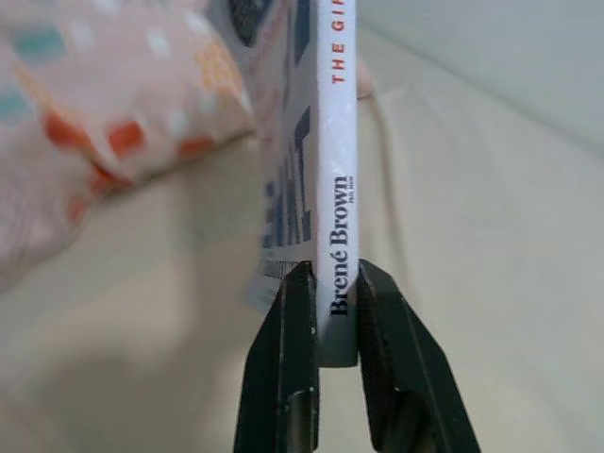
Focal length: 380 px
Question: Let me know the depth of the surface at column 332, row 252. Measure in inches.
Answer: Approximately 3.7 inches.

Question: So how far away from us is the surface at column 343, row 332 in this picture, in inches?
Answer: Approximately 3.6 inches.

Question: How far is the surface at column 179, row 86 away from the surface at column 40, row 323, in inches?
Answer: Approximately 7.9 inches.

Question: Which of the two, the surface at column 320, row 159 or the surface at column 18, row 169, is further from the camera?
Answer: The surface at column 18, row 169.

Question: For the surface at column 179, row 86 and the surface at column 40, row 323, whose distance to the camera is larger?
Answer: The surface at column 179, row 86.

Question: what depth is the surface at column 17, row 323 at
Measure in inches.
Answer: Approximately 9.6 inches.

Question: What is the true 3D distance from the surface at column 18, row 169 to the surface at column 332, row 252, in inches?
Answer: Approximately 8.9 inches.

